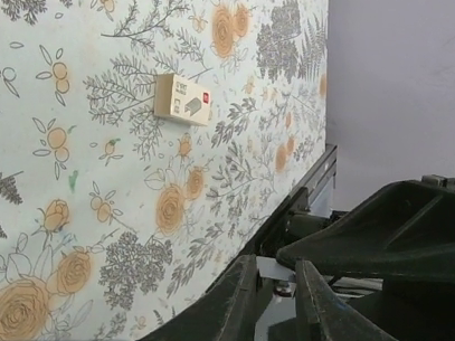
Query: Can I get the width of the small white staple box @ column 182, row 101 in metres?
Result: 0.032 m
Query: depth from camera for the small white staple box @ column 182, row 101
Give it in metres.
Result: 0.327 m
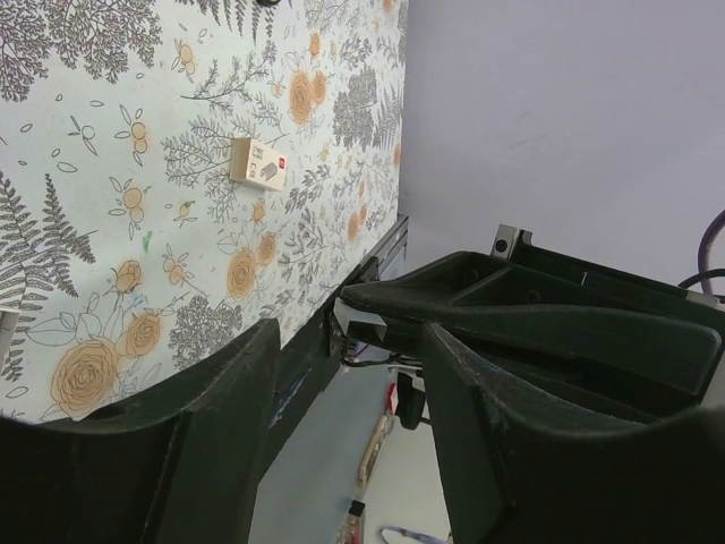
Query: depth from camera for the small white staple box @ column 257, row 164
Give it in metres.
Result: 0.329 m
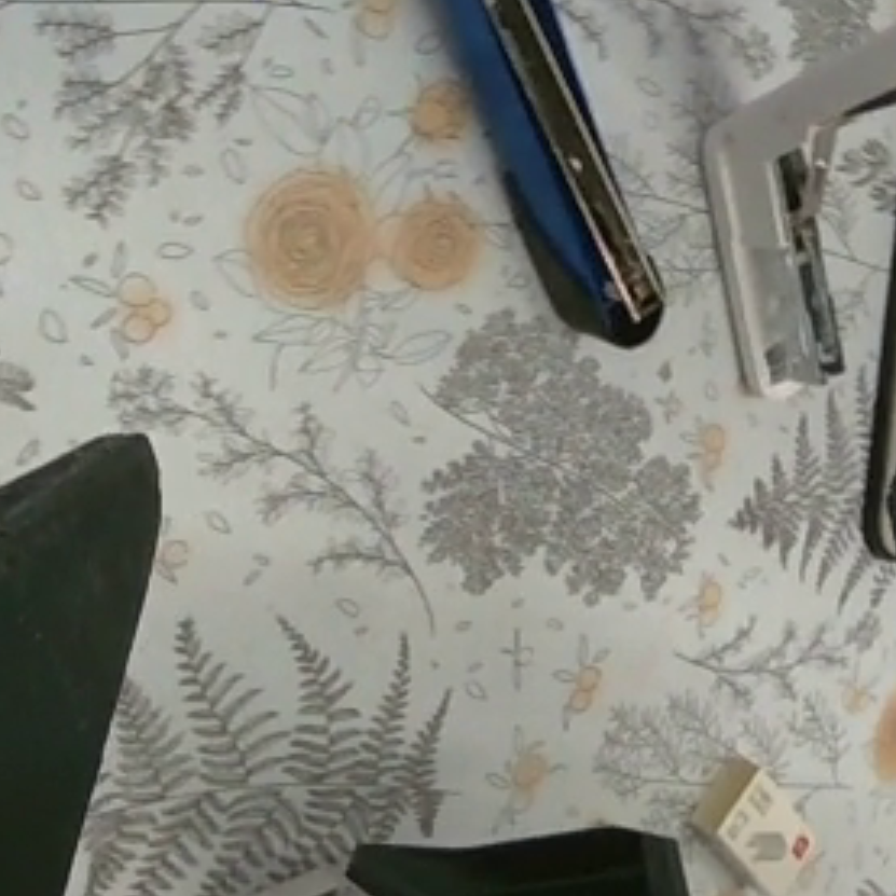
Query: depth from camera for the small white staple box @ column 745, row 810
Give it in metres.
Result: 0.477 m
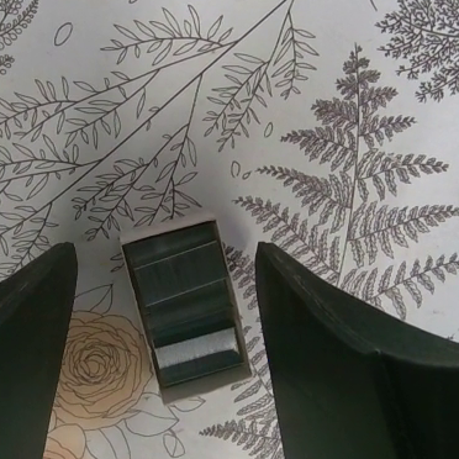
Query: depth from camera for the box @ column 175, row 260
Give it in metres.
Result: 0.148 m
